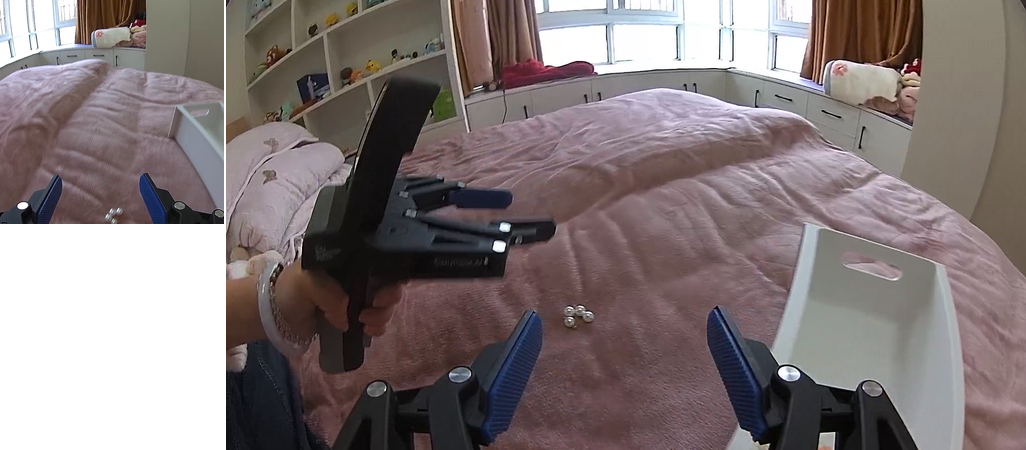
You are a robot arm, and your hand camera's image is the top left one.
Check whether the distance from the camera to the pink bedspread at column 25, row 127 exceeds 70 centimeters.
No.
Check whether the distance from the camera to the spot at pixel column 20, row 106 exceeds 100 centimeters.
No.
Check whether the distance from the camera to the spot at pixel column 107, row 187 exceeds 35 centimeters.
No.
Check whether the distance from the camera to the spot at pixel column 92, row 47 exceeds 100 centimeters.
Yes.
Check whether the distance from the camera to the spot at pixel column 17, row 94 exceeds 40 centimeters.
Yes.
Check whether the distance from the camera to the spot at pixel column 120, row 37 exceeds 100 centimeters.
Yes.
